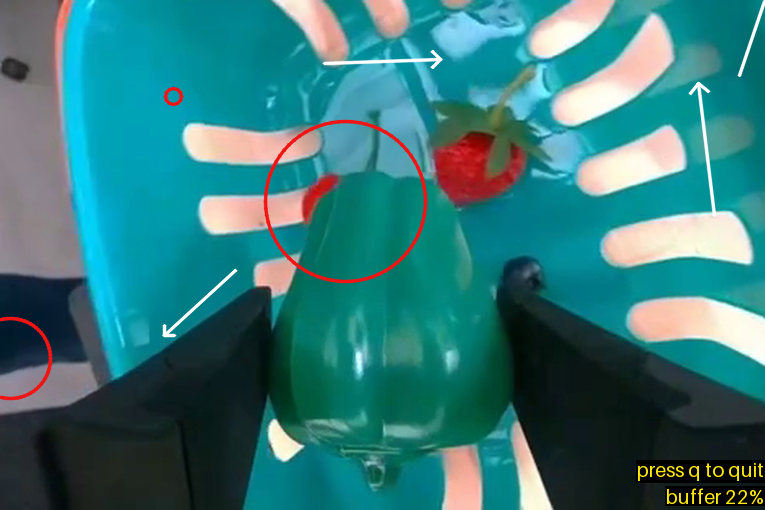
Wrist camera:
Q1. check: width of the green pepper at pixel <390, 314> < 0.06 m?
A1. yes

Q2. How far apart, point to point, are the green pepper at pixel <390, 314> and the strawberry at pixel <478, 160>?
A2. about 0.101 m

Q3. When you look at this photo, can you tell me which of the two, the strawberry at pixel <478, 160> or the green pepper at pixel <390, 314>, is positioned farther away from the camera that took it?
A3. the strawberry

